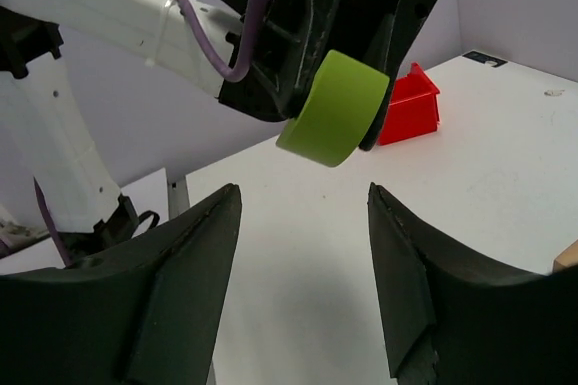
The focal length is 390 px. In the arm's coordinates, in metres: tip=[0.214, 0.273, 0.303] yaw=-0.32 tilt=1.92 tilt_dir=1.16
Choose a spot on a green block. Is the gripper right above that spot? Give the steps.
Green block: at (335, 105)
Where the gripper would land: below the picture
Gap right in the picture ≈ 0.020 m
Gap up in the picture ≈ 0.006 m
Picture right, in the arm's axes = (cos(yaw), sin(yaw)) = (cos(-0.32), sin(-0.32)) = (0.949, -0.315)
Picture up, in the arm's axes = (-sin(yaw), cos(yaw)) = (0.315, 0.949)
Move = gap right × picture right + gap up × picture up = 0.020 × (0.949, -0.315) + 0.006 × (0.315, 0.949) = (0.021, -0.001) m
Target = tip + move = (0.214, 0.273) + (0.021, -0.001) = (0.235, 0.272) m
Distance to move = √(0.021² + (-0.001)²) = 0.021 m
Lined up (within 0.02 m)? 0.021 ≥ 0.02, so no
